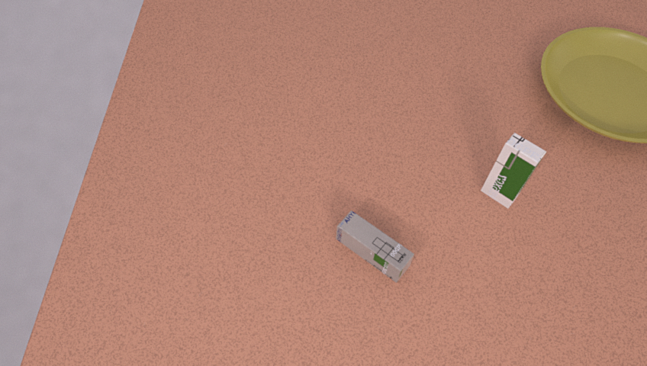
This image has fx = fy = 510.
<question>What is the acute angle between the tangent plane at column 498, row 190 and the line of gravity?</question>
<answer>0 degrees.</answer>
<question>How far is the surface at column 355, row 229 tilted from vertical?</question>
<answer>90 degrees.</answer>
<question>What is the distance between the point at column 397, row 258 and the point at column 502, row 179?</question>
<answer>0.119 metres.</answer>
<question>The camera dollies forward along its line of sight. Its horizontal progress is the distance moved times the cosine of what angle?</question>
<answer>57 degrees.</answer>
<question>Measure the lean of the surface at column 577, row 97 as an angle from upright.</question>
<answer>90 degrees.</answer>
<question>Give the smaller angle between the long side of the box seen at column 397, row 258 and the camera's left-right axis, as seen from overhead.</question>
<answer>39 degrees.</answer>
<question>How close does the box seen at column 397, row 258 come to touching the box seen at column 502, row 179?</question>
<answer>0.104 metres.</answer>
